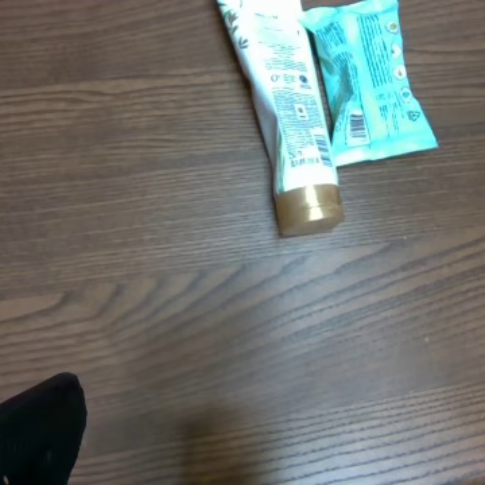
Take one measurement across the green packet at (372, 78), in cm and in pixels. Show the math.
Physical size ≈ 6.5 cm
Edge pixels: (326, 90), (406, 70)
Size in the image = √((406 − 326)² + (90 − 70)²) = 82 px
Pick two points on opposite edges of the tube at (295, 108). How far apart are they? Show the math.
Physical size ≈ 5.0 cm
Edge pixels: (258, 119), (321, 102)
Size in the image = √((321 − 258)² + (119 − 102)²) = 65 px
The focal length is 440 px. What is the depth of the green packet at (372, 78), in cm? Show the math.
Depth = focal length × physical size ÷ size in the image = 440 × 6.5 ÷ 82 = 34.9 cm
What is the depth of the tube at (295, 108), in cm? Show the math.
Depth = focal length × physical size ÷ size in the image = 440 × 5.0 ÷ 65 = 33.8 cm
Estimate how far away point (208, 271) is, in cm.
33.9
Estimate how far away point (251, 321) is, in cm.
34.0
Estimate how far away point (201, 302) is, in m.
0.337
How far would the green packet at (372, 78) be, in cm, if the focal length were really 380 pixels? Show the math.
Depth = focal length × physical size ÷ size in the image = 380 × 6.5 ÷ 82 = 30.1 cm
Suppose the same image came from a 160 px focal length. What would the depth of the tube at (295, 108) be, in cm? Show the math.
Depth = focal length × physical size ÷ size in the image = 160 × 5.0 ÷ 65 = 12.3 cm
